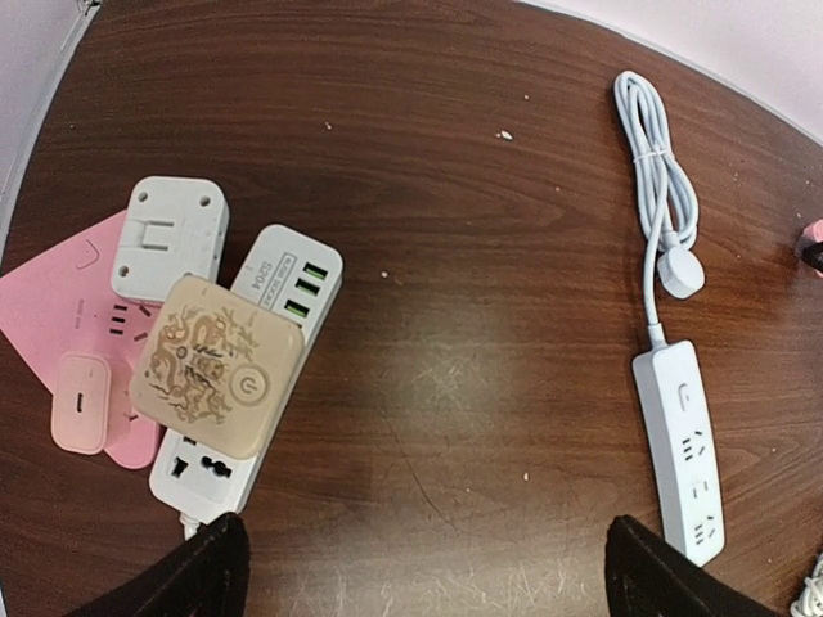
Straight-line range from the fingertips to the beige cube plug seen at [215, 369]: 3.8 in.
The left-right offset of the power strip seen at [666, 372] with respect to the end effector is 6.4 in right.
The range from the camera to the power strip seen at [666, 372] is 10.2 in.
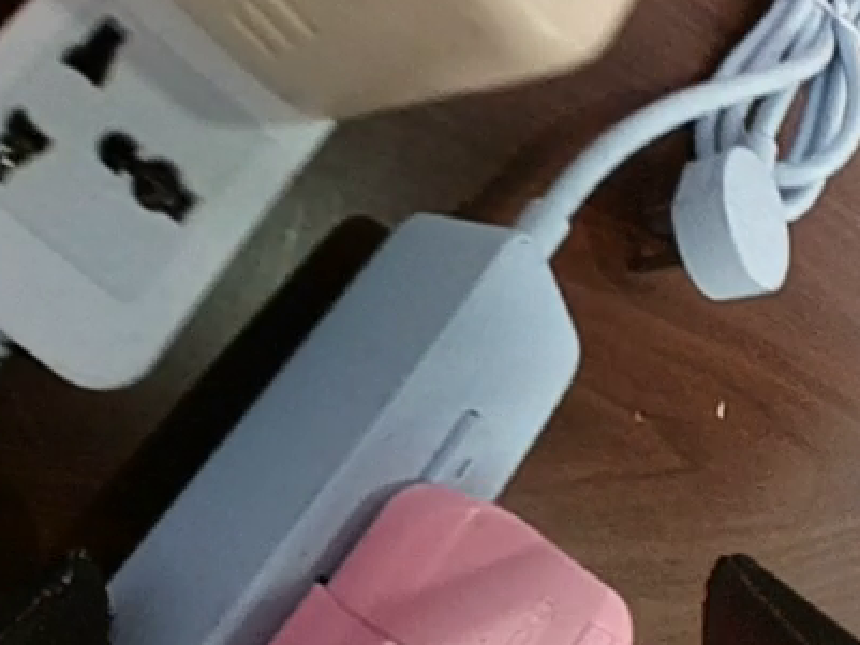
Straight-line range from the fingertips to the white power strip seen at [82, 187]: 2.9 in.
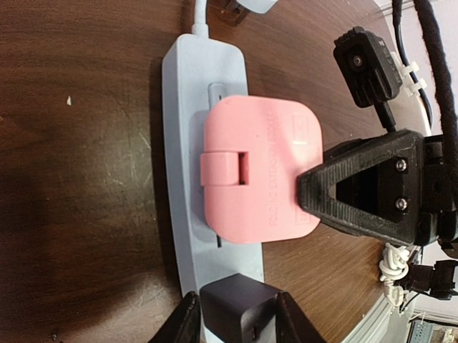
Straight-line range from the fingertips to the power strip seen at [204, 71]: 4.4 in.
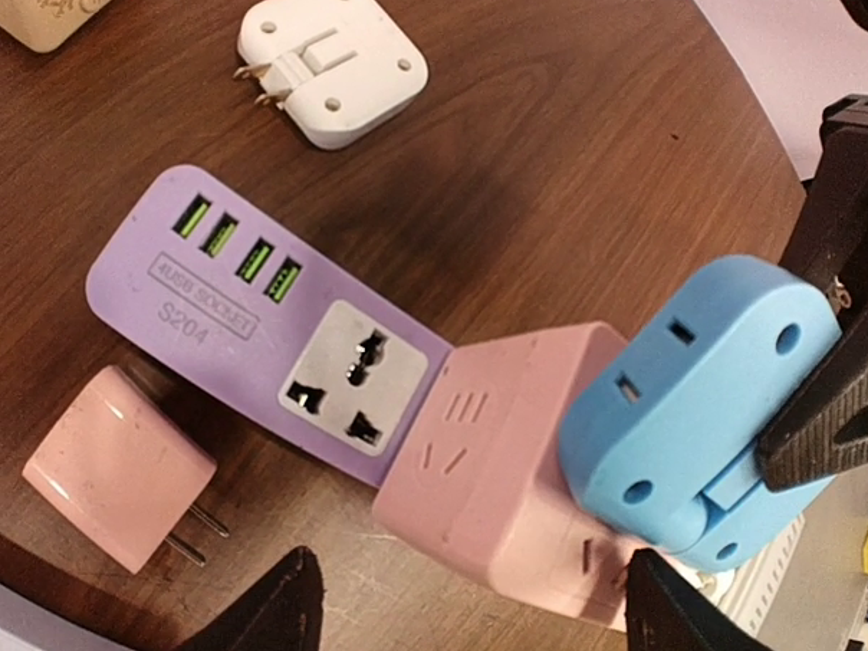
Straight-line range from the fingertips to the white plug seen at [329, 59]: 6.6 in.
